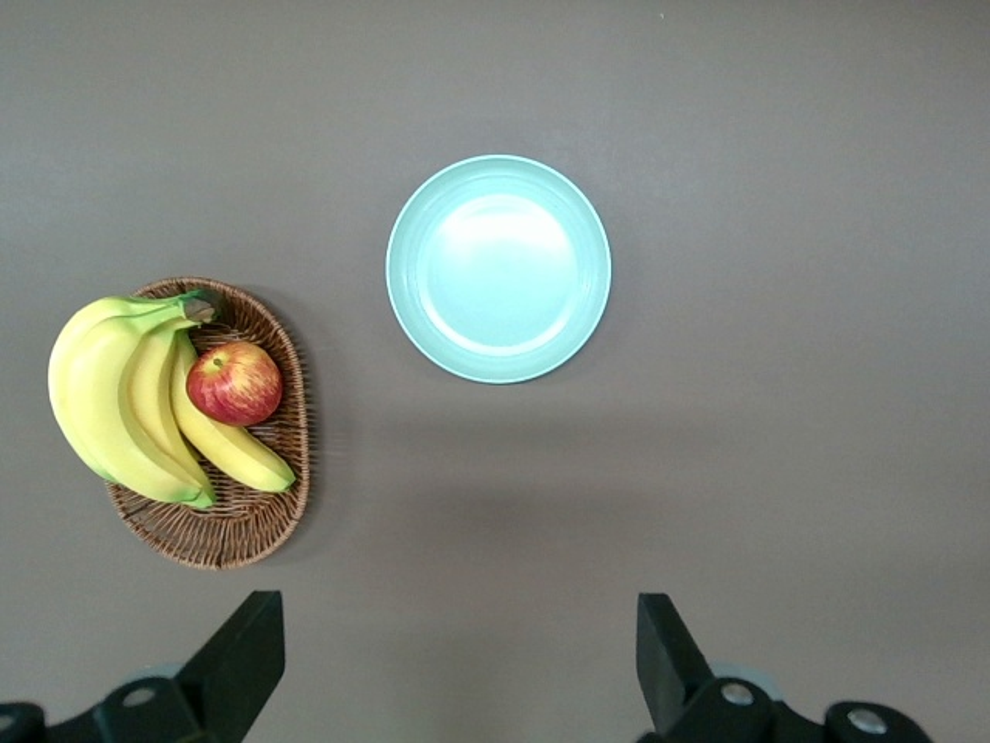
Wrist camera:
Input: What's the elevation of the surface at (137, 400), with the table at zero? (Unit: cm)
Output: around 8.9 centimetres
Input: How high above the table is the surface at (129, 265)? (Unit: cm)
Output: around 0.0 centimetres
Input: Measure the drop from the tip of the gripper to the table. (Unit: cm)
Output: around 40.3 centimetres
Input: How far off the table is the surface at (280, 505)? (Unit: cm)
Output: around 1.9 centimetres
